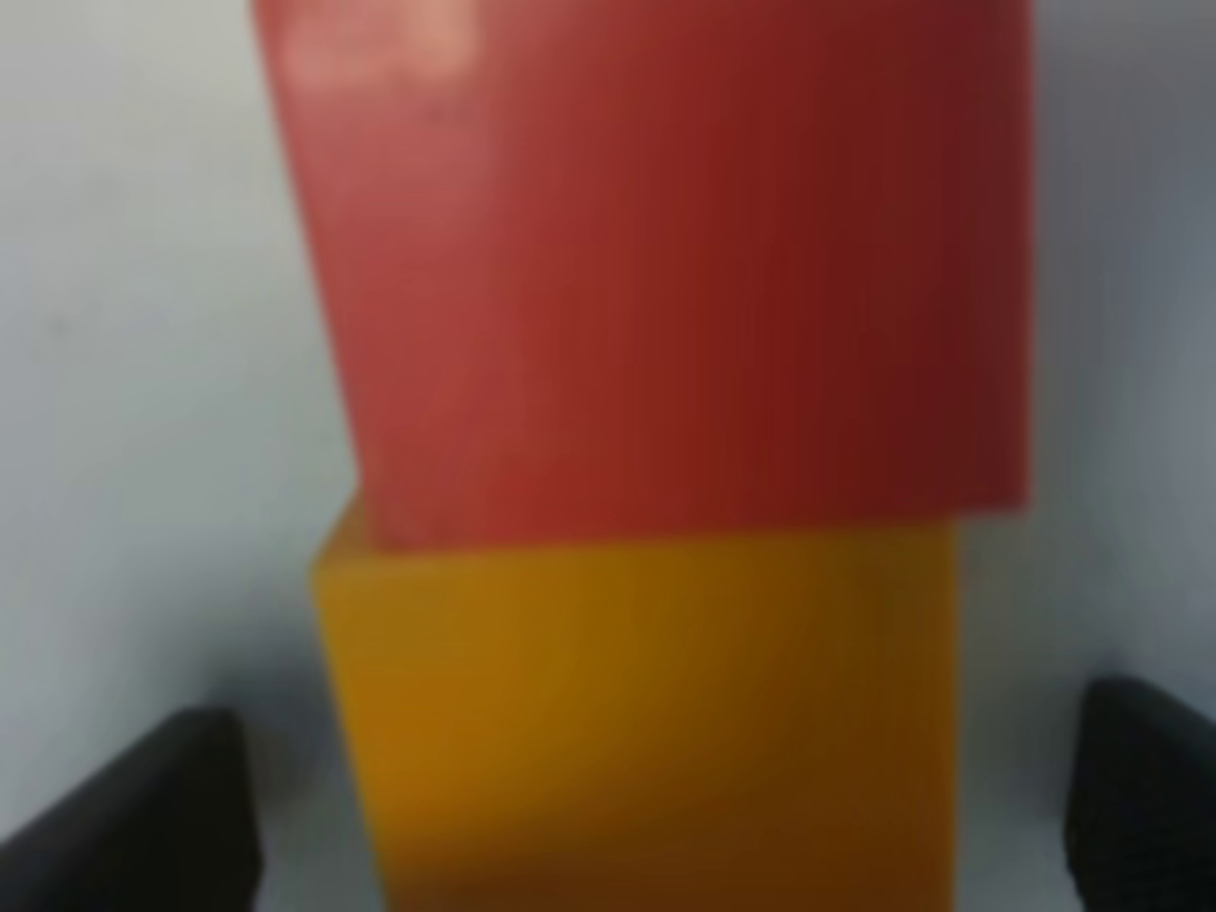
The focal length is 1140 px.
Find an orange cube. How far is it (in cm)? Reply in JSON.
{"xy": [637, 722], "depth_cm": 8.9}
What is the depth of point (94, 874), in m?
0.088
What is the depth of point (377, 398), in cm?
7.6
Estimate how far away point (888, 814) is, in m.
0.093
